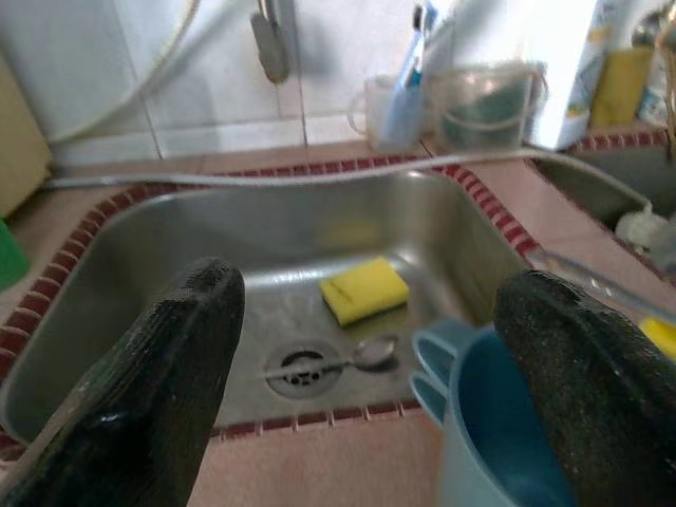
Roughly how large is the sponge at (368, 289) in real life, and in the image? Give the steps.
Real size ≈ 9.7 cm
Edges: (330, 306), (399, 276)
Size in the image = √((399 - 330)² + (306 - 276)²) = 75 px
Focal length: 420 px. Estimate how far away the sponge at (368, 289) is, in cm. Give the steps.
Distance from the camera = focal length × real size / size in the image = 420 × 9.7 / 75 = 54.3 cm
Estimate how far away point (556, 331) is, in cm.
7.7
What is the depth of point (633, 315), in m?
0.288
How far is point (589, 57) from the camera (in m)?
0.464
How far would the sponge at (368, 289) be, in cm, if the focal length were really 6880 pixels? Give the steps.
Distance from the camera = focal length × real size / size in the image = 6880 × 9.7 / 75 = 889.8 cm
